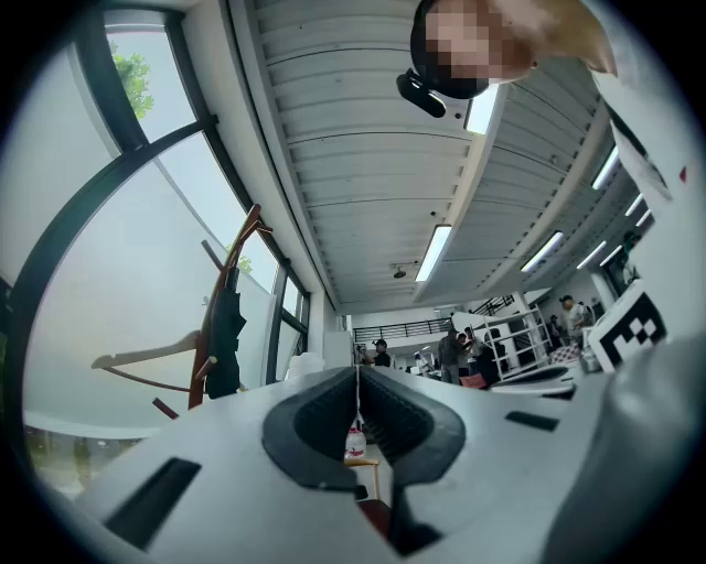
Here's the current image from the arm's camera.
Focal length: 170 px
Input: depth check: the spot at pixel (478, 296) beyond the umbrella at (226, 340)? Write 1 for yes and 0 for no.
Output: 1
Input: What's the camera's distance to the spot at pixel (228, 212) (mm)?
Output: 1135 millimeters.
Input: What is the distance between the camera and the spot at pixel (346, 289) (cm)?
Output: 345.6 centimeters.
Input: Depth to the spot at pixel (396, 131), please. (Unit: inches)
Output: 46.1 inches.
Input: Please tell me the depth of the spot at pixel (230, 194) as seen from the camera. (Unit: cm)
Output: 113.4 centimeters.
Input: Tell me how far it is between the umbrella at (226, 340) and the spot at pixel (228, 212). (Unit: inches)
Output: 52.9 inches.
